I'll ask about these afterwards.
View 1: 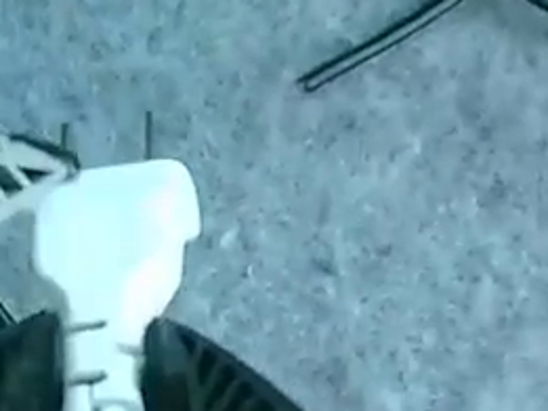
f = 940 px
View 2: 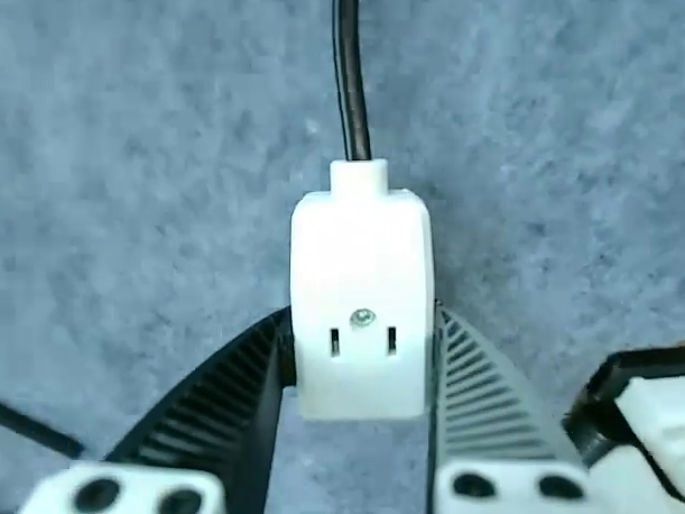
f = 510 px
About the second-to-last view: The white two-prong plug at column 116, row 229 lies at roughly 12.8 cm from the camera.
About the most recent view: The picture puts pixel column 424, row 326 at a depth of 11.0 cm.
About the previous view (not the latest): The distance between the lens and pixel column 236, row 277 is 19.8 cm.
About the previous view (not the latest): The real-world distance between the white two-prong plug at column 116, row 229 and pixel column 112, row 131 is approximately 7.0 cm.
